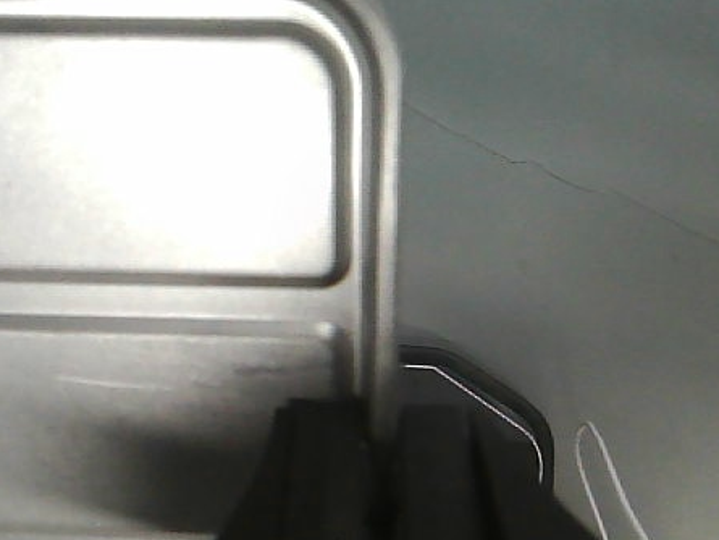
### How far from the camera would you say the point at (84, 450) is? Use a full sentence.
The range from the camera to the point at (84, 450) is 13.5 cm.

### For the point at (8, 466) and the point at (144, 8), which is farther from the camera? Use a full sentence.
Comparing the point at (8, 466) with the point at (144, 8), the object at greater depth is the point at (8, 466).

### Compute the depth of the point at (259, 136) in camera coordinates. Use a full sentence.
Along the camera's viewing axis, the point at (259, 136) is 11.9 cm out.

